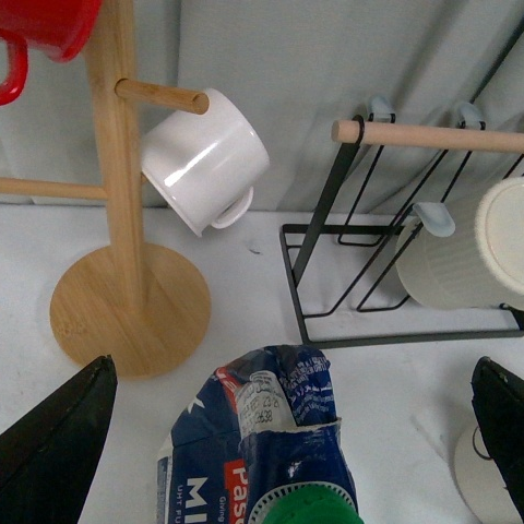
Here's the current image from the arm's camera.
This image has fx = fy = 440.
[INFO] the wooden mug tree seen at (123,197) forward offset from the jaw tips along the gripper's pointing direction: 0.153m
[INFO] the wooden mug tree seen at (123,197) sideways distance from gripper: left: 0.077m
